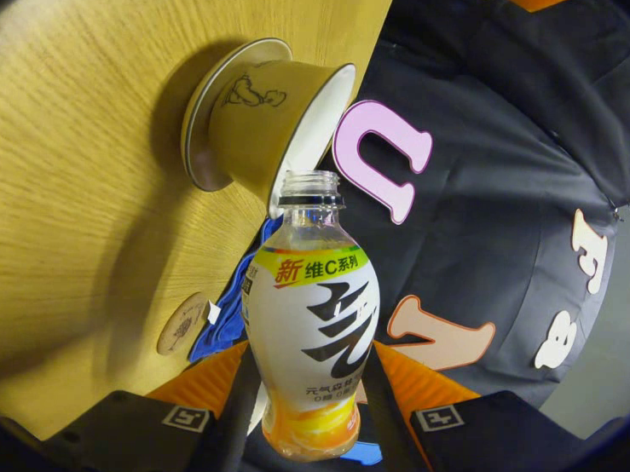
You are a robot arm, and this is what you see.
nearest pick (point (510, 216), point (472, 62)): Point (472, 62).
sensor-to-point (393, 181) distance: 72.8 cm.
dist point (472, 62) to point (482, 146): 31.3 cm.
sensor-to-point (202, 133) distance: 8.3 cm.
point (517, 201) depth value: 70.4 cm.
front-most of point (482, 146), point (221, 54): Point (221, 54).
